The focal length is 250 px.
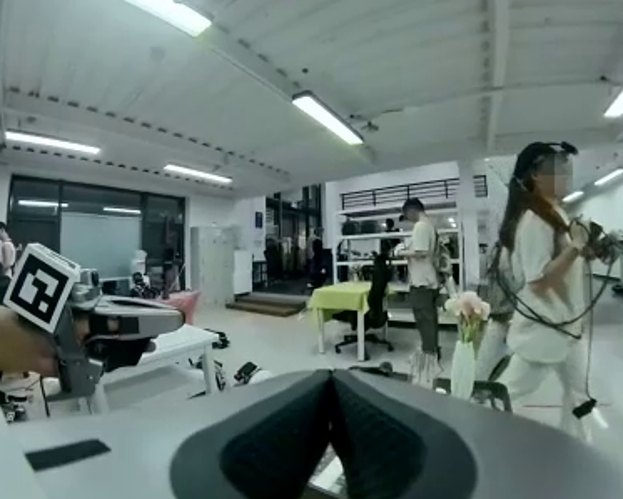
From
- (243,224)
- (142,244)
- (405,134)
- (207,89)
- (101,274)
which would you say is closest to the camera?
(207,89)

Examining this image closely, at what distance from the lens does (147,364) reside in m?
0.828

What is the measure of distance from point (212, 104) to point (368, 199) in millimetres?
4160

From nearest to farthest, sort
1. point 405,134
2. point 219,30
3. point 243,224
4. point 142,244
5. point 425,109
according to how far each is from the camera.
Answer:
point 219,30 < point 425,109 < point 405,134 < point 142,244 < point 243,224

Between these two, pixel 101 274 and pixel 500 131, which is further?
pixel 101 274

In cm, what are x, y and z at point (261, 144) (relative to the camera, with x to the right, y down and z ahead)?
(-78.2, -161.0, 369.2)

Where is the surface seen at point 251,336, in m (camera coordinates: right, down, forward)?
(-0.869, 1.240, 3.486)

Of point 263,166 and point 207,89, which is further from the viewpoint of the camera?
point 263,166

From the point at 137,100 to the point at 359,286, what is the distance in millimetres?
3279

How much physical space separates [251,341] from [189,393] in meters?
2.386

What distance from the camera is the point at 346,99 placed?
2540 millimetres

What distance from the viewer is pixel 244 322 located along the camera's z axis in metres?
4.181

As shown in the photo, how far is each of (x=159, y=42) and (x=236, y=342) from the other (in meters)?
3.347

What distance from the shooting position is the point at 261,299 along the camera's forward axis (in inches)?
216.20

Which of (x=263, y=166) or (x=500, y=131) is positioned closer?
(x=500, y=131)

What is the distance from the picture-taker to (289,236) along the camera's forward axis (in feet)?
18.715

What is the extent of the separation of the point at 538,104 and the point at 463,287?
256.2 cm

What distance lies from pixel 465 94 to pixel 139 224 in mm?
5876

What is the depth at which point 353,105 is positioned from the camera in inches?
105.32

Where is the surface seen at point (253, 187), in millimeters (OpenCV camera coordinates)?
(-1270, -1330, 5329)

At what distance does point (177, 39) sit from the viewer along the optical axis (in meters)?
1.546

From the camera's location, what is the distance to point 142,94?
2162 mm

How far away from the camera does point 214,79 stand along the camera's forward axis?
211.9 centimetres
